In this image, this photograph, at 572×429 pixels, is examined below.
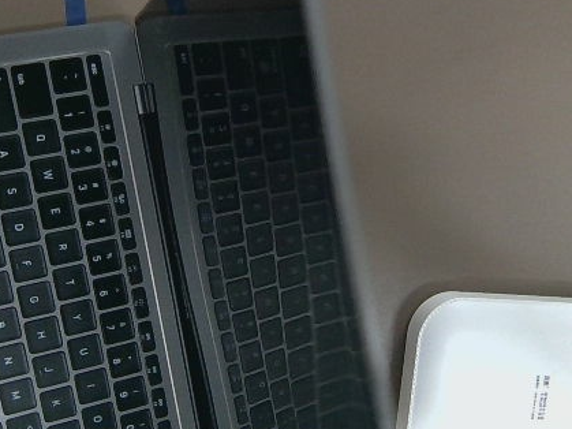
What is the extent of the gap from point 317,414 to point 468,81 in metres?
0.245

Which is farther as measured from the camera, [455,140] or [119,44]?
[455,140]

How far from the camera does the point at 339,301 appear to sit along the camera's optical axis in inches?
6.93

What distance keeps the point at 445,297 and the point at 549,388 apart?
89 millimetres

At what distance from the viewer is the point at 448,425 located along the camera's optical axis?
394 millimetres

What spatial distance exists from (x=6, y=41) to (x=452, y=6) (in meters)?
0.250

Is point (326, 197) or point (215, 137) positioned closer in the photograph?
point (326, 197)

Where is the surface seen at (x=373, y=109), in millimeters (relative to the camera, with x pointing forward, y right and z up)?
(368, 51, 61)

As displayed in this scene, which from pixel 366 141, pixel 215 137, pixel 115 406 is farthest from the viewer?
pixel 366 141

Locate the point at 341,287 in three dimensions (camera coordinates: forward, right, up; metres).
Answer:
(0.172, 0.015, -0.019)

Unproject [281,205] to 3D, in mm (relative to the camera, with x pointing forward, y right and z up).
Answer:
(200, -1, 3)

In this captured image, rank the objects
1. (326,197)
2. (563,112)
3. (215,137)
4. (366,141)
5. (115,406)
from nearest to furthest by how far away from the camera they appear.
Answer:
1. (326,197)
2. (215,137)
3. (115,406)
4. (366,141)
5. (563,112)

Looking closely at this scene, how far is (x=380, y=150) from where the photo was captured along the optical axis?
0.372m

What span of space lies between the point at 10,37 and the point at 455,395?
32.1 centimetres

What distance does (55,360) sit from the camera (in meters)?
0.329

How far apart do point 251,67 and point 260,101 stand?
12mm

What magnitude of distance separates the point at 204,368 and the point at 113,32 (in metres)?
0.184

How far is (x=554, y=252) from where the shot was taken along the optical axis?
41.0 centimetres

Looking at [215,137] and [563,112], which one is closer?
[215,137]

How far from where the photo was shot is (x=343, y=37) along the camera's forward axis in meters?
0.358

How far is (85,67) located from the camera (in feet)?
1.042

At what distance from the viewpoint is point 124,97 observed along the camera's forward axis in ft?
1.061

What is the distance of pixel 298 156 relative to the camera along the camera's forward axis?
181 mm
